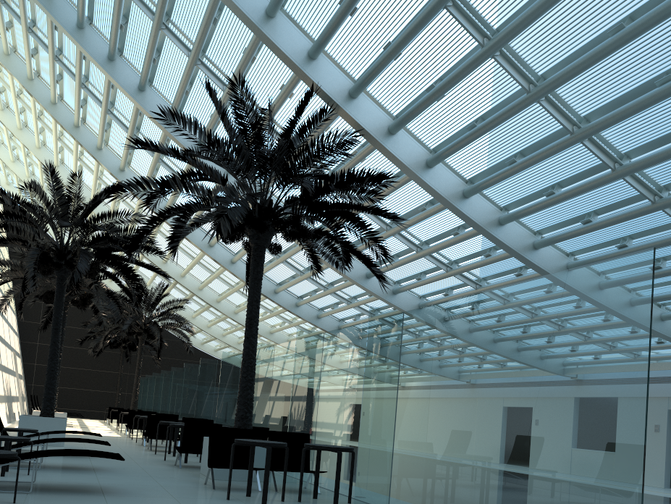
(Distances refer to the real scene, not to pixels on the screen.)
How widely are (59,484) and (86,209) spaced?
881 cm

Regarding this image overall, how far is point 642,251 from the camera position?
5.05 meters

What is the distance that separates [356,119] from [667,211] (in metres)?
5.53

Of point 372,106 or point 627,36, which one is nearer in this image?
point 627,36

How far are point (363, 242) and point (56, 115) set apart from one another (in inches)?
470

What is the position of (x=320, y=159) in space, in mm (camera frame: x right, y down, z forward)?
(-243, -1435, 10564)

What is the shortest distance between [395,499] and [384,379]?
1554 millimetres

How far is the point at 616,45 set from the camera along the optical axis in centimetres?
857

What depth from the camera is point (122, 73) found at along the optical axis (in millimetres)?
16911

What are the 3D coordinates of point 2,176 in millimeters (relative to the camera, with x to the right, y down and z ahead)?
(-19207, -4236, 37957)

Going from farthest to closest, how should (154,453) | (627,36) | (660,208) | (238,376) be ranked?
(238,376), (154,453), (660,208), (627,36)

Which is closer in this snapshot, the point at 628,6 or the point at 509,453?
the point at 509,453

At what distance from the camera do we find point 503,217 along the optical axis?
12.9 m

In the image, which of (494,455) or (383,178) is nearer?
(494,455)

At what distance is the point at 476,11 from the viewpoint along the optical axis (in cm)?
979

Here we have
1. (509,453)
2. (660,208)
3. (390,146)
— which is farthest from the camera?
(390,146)

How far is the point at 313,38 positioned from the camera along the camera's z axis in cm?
1220

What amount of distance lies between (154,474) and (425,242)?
349 inches

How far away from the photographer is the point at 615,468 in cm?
473

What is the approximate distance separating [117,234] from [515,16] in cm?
920

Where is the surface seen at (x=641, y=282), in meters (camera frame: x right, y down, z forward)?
(2.39, 0.24, 4.98)

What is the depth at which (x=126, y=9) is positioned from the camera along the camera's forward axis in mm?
15458

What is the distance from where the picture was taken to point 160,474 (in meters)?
9.84
